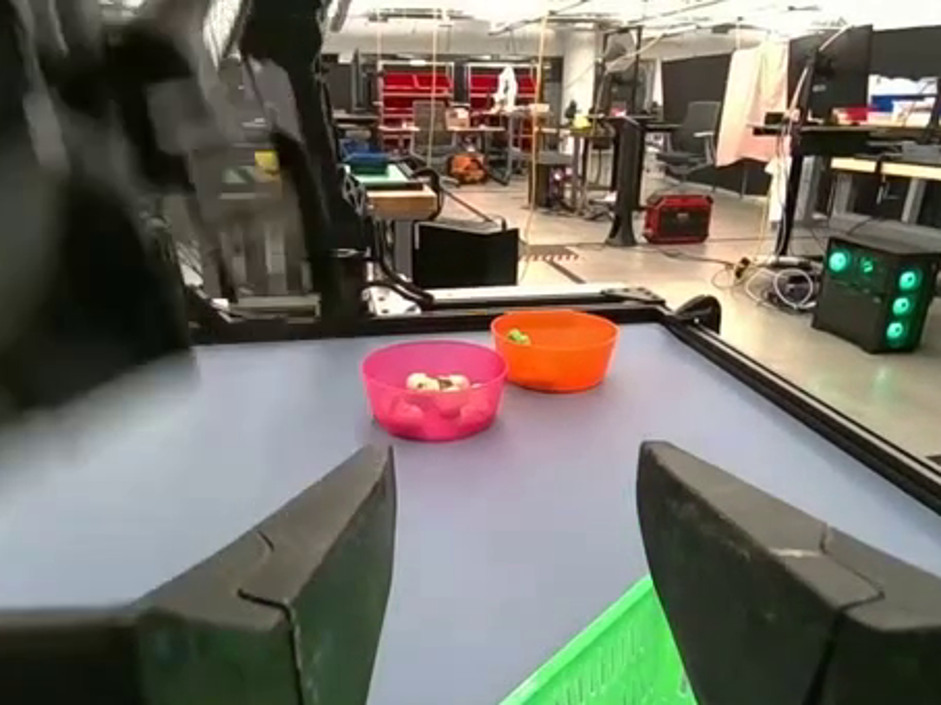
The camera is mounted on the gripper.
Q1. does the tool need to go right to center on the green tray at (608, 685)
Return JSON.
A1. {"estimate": true}

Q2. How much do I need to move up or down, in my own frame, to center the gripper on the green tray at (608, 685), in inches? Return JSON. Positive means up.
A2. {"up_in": -5.8}

